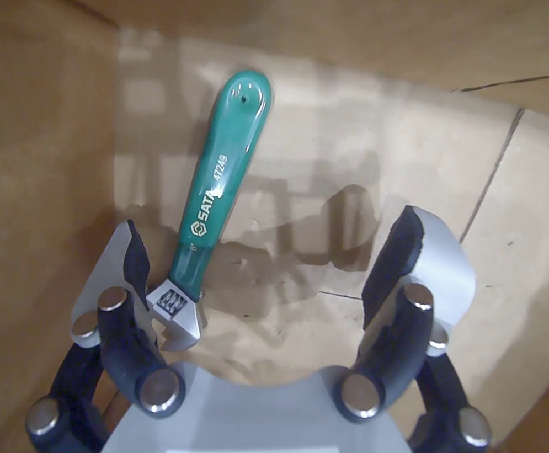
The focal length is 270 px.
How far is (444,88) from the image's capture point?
0.11m

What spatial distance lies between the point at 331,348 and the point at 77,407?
0.439 ft

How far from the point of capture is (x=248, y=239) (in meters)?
0.15

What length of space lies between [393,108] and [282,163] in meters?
0.06

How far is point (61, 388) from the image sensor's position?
7.2 centimetres

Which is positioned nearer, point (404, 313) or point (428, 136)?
point (404, 313)

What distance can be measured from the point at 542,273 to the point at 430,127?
103 mm

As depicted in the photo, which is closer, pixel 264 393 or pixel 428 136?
pixel 264 393

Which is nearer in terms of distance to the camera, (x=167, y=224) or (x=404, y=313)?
(x=404, y=313)

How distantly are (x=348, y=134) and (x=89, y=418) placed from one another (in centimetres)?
13.8

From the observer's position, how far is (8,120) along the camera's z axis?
0.08 metres

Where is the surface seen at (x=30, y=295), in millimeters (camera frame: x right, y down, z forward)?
(-107, 31, 109)

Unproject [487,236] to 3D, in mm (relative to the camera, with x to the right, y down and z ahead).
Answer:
(106, 5, 131)

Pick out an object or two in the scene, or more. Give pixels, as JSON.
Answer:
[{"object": "wrench", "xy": [218, 178]}]

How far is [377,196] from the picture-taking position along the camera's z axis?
132 mm

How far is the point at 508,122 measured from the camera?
0.12 meters

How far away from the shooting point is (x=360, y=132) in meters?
0.12

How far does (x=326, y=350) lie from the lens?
0.17 metres
